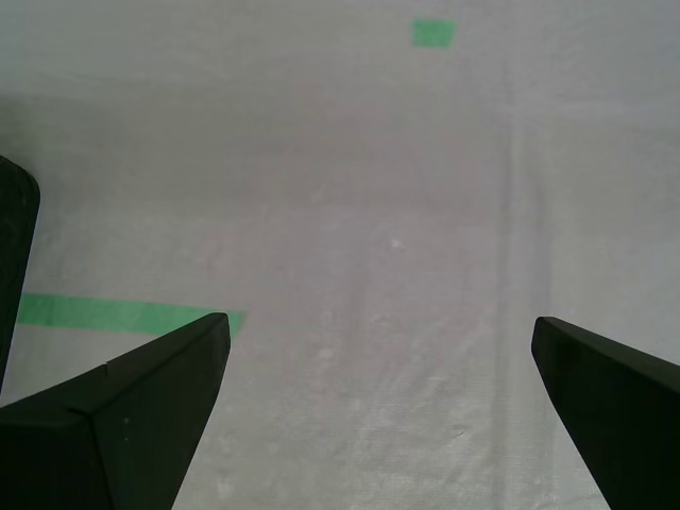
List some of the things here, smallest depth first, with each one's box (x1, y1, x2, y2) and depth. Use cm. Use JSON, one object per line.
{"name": "black object", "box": [0, 156, 39, 389], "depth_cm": 24.7}
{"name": "green tape", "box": [17, 293, 244, 338], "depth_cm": 24.9}
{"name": "green tape", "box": [412, 19, 455, 48], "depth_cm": 28.6}

